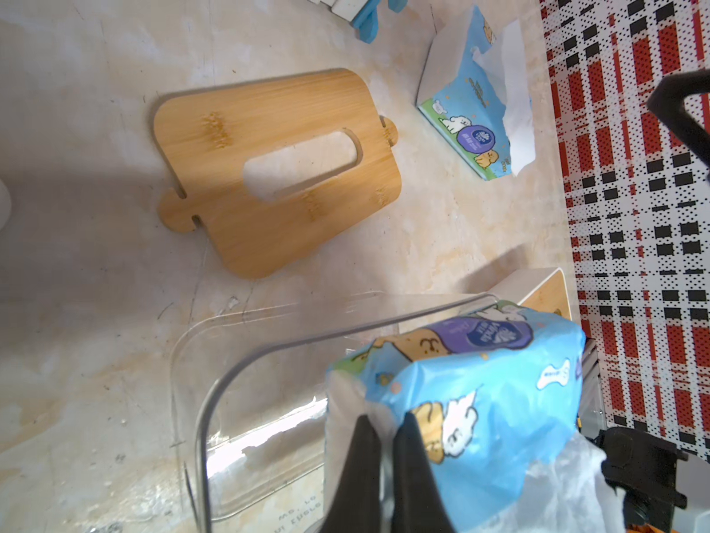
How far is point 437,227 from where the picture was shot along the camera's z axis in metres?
0.317

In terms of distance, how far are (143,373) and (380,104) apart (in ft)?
0.862

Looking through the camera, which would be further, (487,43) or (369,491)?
(487,43)

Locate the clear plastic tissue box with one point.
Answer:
[210,392]

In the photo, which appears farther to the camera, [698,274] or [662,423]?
[662,423]

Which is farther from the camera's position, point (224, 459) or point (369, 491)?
point (224, 459)

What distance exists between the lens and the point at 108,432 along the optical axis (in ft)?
0.532

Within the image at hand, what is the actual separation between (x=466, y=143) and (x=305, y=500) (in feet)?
1.108

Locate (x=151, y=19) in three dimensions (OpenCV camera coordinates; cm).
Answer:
(-11.5, -13.2, 18.2)

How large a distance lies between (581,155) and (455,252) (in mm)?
457

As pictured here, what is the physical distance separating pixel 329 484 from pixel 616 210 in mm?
693

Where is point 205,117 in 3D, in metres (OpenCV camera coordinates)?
(-0.090, -0.085, 0.191)

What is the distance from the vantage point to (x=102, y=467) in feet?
0.526

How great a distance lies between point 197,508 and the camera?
18.1 centimetres

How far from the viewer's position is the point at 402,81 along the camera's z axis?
0.976ft

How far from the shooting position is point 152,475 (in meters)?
0.171

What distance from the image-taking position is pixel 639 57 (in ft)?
1.547

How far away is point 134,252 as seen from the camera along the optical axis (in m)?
0.172
